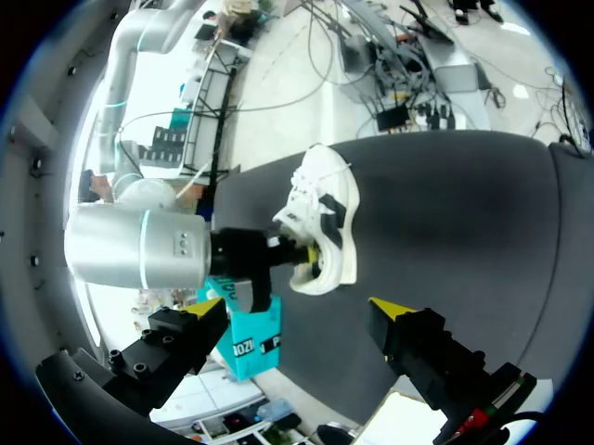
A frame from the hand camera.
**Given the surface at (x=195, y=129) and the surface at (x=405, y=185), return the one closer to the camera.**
surface at (x=405, y=185)

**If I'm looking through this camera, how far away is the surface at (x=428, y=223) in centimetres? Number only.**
26.1

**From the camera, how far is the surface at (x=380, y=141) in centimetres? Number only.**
31.6

